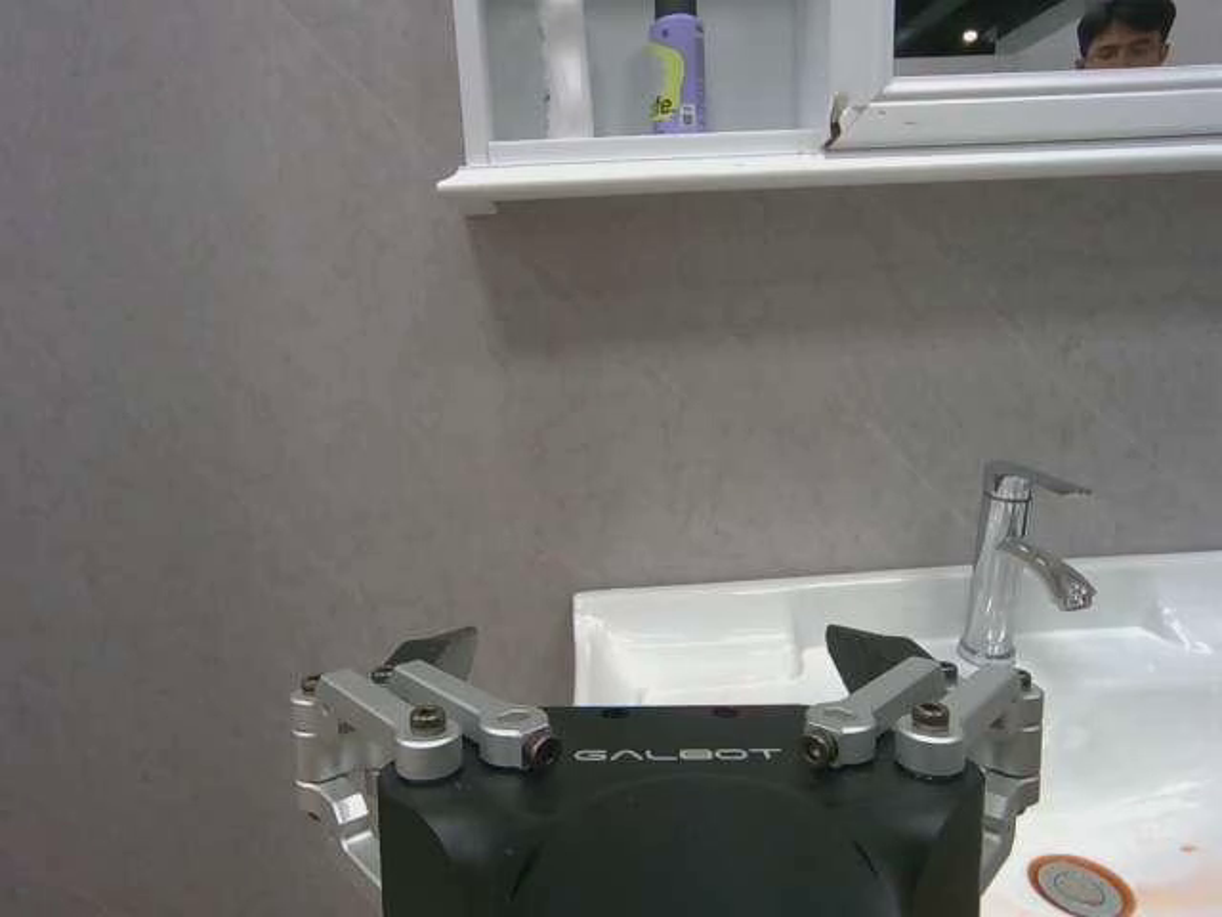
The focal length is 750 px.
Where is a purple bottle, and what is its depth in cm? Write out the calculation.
Position in the image: (676, 37)
Endpoints: (658, 67), (704, 66)
Size in pixels = √((704 − 658)² + (67 − 66)²) = 46 px
True size ≈ 3.6 cm
Distance from the camera = focal length × true size / size in pixels = 750 × 3.6 / 46 = 58.7 cm
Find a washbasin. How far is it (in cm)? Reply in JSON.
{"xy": [1127, 669], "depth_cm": 68.3}
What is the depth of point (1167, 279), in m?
0.70
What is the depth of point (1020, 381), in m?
0.72
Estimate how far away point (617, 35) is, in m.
0.63
